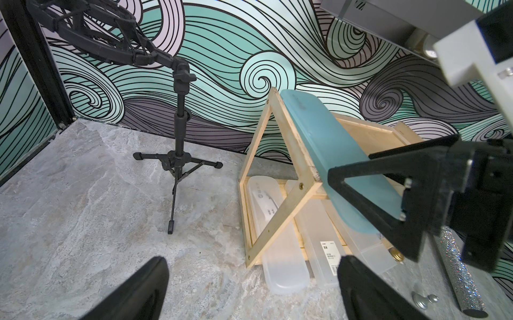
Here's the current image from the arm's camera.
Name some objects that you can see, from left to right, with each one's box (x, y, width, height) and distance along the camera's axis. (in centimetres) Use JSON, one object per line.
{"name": "black tripod stand", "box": [133, 58, 90, 176], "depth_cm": 33.2}
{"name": "wooden rack", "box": [239, 88, 184, 180], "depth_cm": 32.6}
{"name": "clear plastic case", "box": [247, 176, 63, 118], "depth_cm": 29.1}
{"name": "clear plastic case", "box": [285, 180, 60, 109], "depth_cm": 33.0}
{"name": "silver metal knob", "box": [412, 292, 27, 18], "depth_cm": 36.8}

